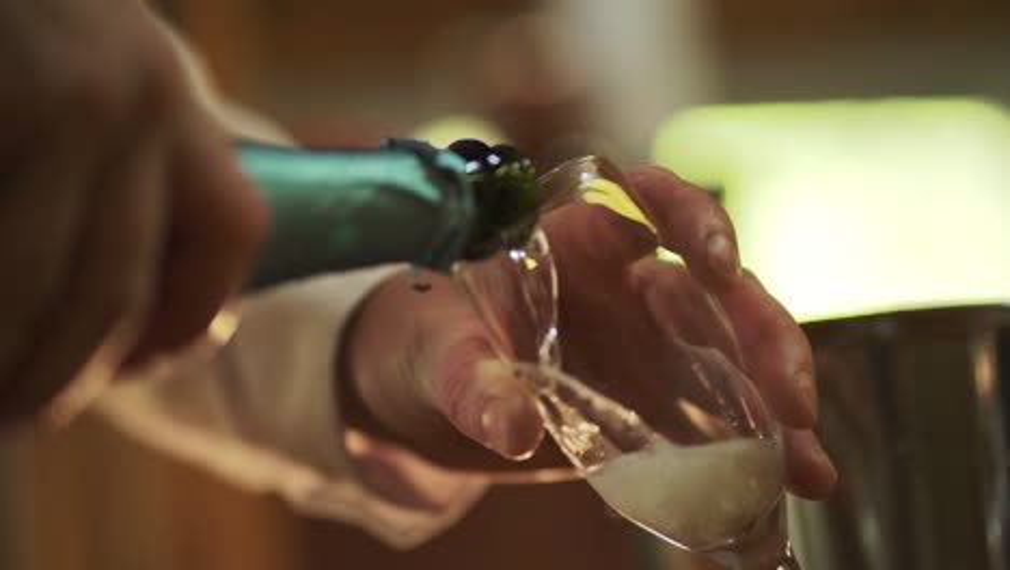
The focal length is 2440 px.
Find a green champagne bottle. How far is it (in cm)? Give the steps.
Location: (389, 206)
Opposite edges: (273, 212), (538, 197)
Size in pixels = √((538 − 273)² + (212 − 197)²) = 265 px
Physical size ≈ 8.0 cm
Depth = focal length × physical size / size in pixels = 2440 × 8.0 / 265 = 73.7 cm
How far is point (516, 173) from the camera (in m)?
0.794
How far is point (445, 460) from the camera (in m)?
1.051
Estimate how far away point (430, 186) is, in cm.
74.5
